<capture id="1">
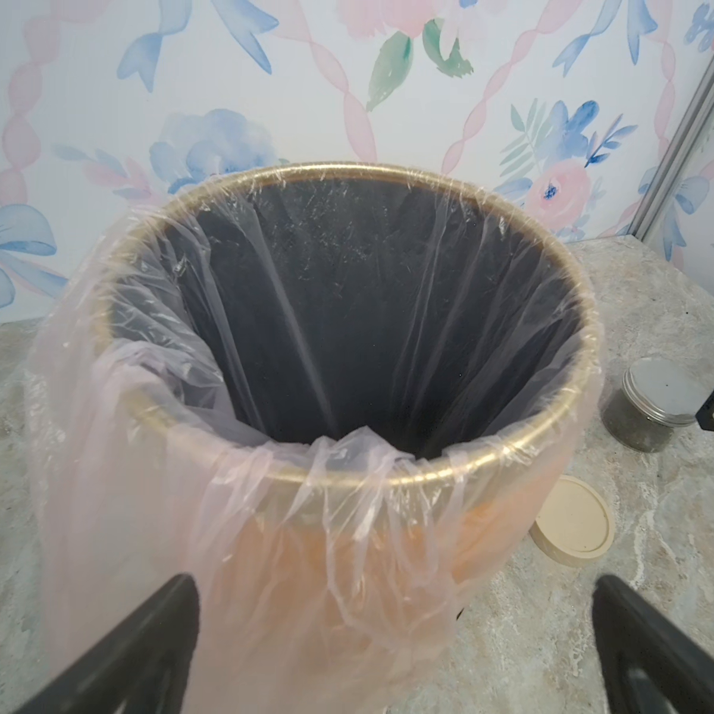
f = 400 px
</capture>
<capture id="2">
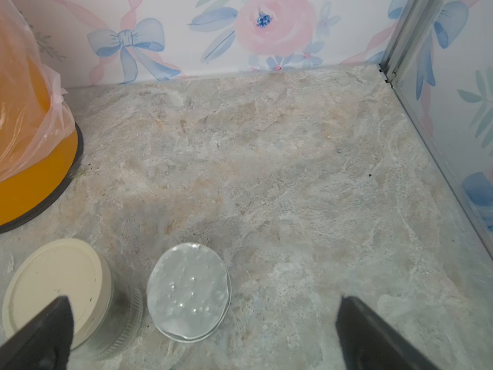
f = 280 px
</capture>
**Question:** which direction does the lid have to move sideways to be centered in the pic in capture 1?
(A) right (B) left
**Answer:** B

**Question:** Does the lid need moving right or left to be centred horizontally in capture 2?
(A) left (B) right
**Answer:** B

